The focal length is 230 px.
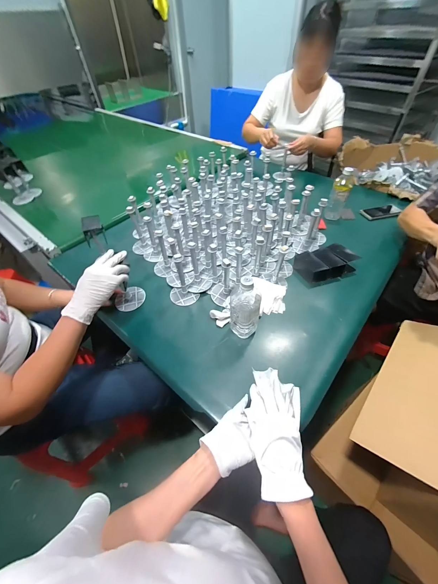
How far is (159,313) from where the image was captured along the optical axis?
70.0 cm

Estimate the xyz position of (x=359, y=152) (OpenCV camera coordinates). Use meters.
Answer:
(0.944, -0.928, 1.572)

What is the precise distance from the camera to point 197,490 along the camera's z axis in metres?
0.370

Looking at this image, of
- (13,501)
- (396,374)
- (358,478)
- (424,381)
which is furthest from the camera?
(13,501)

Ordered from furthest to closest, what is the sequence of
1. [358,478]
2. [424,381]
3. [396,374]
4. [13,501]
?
[13,501], [358,478], [396,374], [424,381]

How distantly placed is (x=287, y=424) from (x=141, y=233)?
78.6cm

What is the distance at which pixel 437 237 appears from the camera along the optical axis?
0.683 meters

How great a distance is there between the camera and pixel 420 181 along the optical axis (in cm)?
134.7

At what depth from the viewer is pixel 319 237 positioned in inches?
36.39

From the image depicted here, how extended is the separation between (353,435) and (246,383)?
1.042ft

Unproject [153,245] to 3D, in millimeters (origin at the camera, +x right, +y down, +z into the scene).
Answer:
(-243, -168, 878)

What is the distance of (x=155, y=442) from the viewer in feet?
3.675

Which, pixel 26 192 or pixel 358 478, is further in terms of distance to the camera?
pixel 26 192

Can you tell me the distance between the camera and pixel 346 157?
156.9cm

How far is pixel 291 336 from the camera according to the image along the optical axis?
0.643 metres

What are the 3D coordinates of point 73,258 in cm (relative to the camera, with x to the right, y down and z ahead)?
(-57.9, -13.0, 94.1)

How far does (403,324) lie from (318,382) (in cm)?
46.2

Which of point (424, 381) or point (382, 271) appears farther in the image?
point (382, 271)

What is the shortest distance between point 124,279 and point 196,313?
223 mm

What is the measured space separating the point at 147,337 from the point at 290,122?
56.19 inches

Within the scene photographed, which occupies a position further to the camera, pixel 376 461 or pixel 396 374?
pixel 376 461

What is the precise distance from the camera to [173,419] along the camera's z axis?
115.2cm

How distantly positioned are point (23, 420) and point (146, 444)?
789mm
